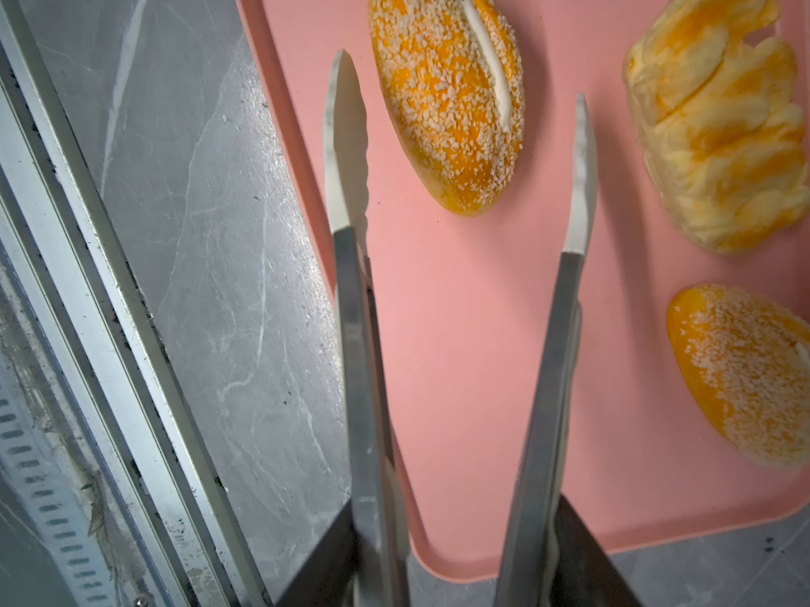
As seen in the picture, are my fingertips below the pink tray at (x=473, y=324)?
Yep
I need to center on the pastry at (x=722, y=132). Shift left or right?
Right
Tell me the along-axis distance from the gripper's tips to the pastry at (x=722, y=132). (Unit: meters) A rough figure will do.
About 0.11 m
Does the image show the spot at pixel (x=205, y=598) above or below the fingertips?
Below
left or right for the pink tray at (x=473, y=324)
Right
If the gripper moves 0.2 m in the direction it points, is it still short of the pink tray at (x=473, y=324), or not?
Nope
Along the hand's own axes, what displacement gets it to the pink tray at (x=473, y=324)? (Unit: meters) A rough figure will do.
Right 0.01 m, then down 0.03 m, then forward 0.14 m
